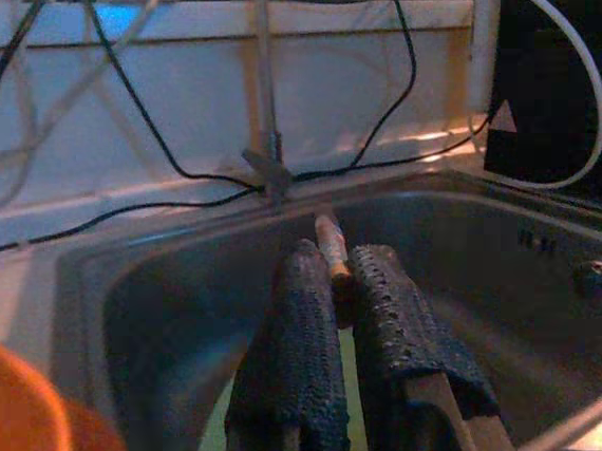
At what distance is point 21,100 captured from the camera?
431mm

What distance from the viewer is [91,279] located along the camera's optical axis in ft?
1.321

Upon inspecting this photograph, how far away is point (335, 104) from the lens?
62.9 centimetres

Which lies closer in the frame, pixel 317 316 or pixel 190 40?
pixel 317 316

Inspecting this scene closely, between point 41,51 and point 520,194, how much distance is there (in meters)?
0.562

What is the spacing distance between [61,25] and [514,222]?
0.533 m

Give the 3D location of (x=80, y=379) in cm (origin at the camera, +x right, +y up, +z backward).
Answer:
(-14.4, -10.1, -27.6)

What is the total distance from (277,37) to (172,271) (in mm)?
322

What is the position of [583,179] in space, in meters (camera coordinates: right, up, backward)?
(0.340, 0.056, -0.513)

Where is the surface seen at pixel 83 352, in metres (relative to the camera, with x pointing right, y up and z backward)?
(-0.156, -0.091, -0.304)

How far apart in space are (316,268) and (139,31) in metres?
0.458

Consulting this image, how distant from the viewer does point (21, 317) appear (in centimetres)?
35.4

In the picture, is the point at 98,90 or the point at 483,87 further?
the point at 483,87

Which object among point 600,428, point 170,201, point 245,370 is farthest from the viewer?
point 170,201

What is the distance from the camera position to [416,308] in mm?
71

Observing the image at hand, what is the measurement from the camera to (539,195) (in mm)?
542

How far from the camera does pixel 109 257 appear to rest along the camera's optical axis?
439 millimetres

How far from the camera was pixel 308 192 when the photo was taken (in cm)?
56.8

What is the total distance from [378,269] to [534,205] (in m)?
0.504

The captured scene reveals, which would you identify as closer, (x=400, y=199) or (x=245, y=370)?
(x=245, y=370)

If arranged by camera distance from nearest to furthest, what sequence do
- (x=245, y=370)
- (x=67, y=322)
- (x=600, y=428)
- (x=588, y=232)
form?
(x=245, y=370) < (x=600, y=428) < (x=67, y=322) < (x=588, y=232)

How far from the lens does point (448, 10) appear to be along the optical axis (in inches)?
25.08
